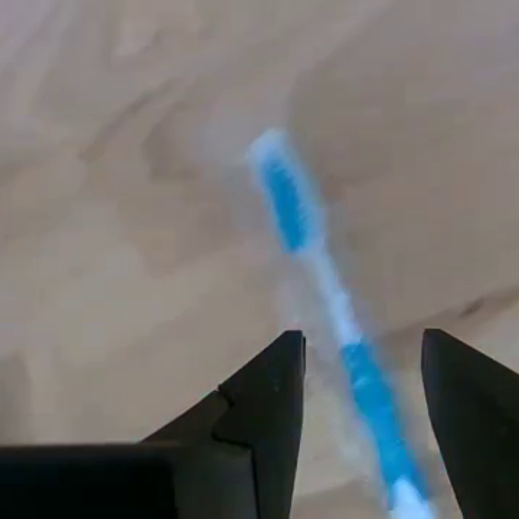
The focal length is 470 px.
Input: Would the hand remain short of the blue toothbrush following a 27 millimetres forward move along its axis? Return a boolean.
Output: True
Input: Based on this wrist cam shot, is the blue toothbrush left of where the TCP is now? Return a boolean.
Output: True
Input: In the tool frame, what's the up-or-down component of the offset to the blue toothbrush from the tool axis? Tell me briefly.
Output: Target offset 31 millimetres up.
